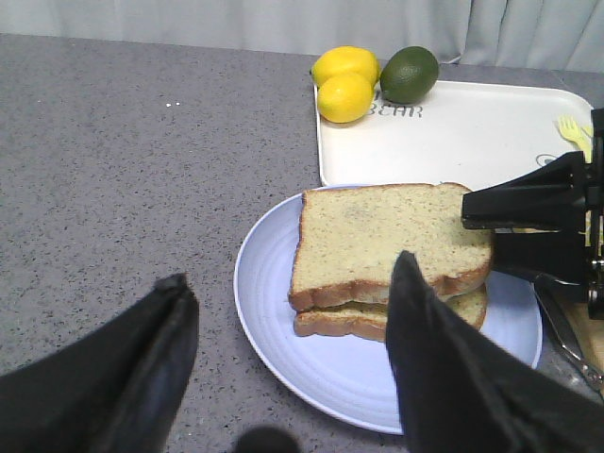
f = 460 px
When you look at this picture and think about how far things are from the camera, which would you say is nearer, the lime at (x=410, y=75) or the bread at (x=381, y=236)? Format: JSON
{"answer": "bread"}
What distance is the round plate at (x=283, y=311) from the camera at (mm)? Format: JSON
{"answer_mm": 344}
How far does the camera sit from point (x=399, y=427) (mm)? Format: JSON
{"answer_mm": 275}
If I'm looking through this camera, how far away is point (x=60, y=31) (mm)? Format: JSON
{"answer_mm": 690}
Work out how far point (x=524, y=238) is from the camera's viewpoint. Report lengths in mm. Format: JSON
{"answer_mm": 321}
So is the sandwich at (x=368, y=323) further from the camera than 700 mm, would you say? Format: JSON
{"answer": false}
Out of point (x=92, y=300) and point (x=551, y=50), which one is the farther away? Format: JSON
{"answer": "point (x=551, y=50)"}
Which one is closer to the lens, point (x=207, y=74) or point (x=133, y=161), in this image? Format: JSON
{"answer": "point (x=133, y=161)"}
